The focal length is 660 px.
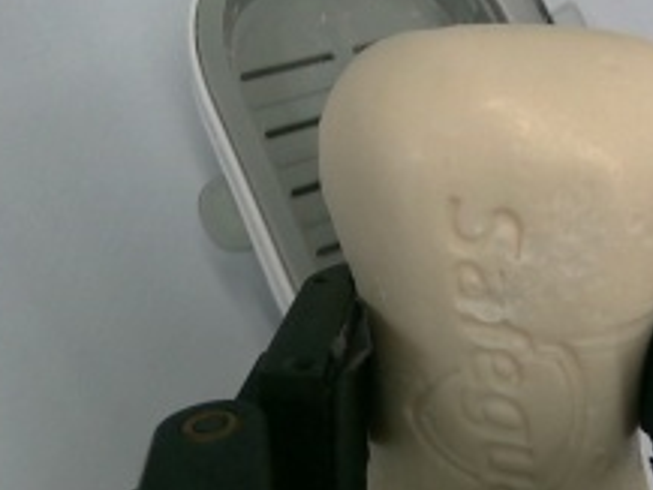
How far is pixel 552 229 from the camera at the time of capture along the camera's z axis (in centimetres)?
6.5

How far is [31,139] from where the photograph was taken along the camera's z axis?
22.0cm

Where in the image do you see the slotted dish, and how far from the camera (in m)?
[263, 82], 0.179 m

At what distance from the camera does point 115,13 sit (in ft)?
0.74

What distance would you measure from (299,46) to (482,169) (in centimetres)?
12.7

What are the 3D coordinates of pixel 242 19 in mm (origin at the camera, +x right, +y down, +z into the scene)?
(-21, -59, 181)

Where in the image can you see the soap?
(519, 290)

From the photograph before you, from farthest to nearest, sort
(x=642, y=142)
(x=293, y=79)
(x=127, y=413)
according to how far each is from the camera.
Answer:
(x=127, y=413) > (x=293, y=79) > (x=642, y=142)

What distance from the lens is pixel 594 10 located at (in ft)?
0.71

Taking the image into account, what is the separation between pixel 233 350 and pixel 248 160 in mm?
67

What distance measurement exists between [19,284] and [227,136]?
0.09 metres

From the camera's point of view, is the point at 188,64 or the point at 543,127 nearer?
the point at 543,127

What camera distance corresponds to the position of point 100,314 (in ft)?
0.69

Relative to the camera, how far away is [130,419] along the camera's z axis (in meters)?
0.20

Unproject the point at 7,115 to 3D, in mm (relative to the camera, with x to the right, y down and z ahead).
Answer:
(-95, -39, 222)

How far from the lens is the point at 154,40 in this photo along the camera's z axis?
0.730 ft

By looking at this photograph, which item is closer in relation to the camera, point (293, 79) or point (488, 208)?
point (488, 208)

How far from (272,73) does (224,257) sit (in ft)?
0.20

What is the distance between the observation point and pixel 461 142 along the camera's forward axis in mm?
66
